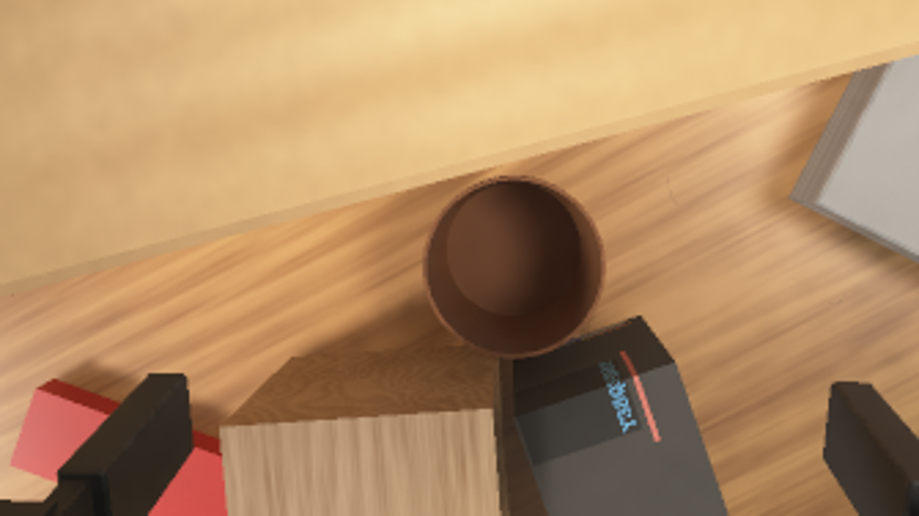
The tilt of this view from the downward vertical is 9 deg.
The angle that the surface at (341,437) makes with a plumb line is 90 deg.
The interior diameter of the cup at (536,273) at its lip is 44 mm.
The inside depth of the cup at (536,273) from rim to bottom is 34 mm.
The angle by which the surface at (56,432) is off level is 0 deg.
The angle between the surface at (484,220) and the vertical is 90 deg.
